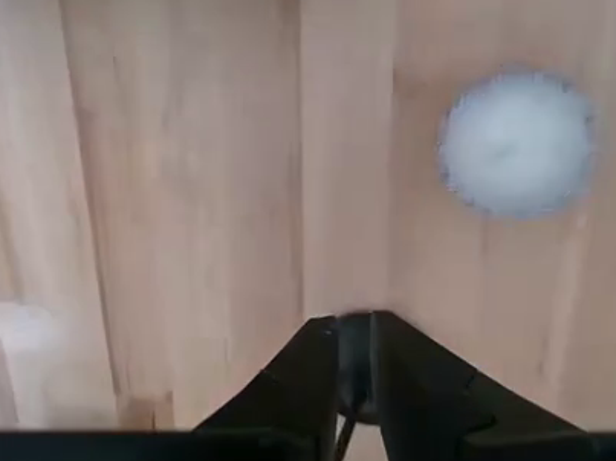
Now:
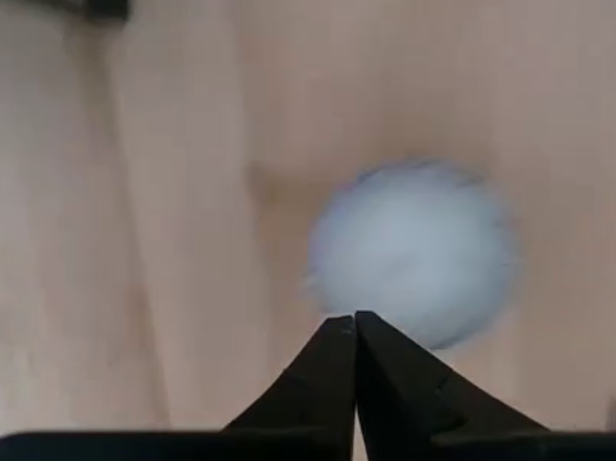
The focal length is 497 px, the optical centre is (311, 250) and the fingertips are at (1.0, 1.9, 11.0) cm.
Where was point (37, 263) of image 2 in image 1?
[223, 140]
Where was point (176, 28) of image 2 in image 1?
out of view
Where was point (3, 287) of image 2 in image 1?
[197, 158]
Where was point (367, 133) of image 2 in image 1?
[492, 45]
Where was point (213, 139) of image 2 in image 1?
[370, 45]
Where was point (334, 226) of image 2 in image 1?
[460, 113]
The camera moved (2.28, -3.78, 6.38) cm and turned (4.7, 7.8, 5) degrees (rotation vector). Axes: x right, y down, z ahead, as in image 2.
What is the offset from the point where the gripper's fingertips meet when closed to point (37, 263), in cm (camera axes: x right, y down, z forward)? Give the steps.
In image 1: (223, 140)
Lens distortion: small
Corrected for the turn = (223, 140) rotated by (-4.7, -7.8, -5) degrees = (145, 190)
Parallax in x = 145 − 37 = 108 px
Pixels from centre = 145 − 311 = -166 px
Depth = (focal length × move right − pixels from centre × move ahead) / parallax = (497 × 2.28 − (-166) × 6.38) / 108 = (1133.16 − (-1059.08)) / 108 = 2192.24 / 108 = 20.3 cm
Right of the camera = (x − centre x) × depth / focal length = (37 − 311) × 20.3 / 497 = -11.2 cm
Down from the camera = (y − centre y) × depth / focal length = (263 − 250) × 20.3 / 497 = 0.5 cm
From the fingertips = (right, down, depth) − fingertips = (-11.2, 0.5, 20.3) − (1.0, 1.9, 11.0) = (-12.2, -1.4, 9.3) cm
Would closing now pinch that exact spot? no
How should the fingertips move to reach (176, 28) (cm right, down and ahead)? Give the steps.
In image 1: out of view, so can't triangulate
Estimated depth ≈ 17.3 cm
Right of the camera = (x − centre x) × depth / focal length = (176 − 311) × 17.3 / 497 = -4.7 cm
Down from the camera = (y − centre y) × depth / focal length = (28 − 250) × 17.3 / 497 = -7.7 cm
From the fingertips = (right, down, depth) − fingertips = (-4.7, -7.7, 17.3) − (1.0, 1.9, 11.0) = (-5.7, -9.6, 6.3) cm
Would closing now pinch that exact spot? no
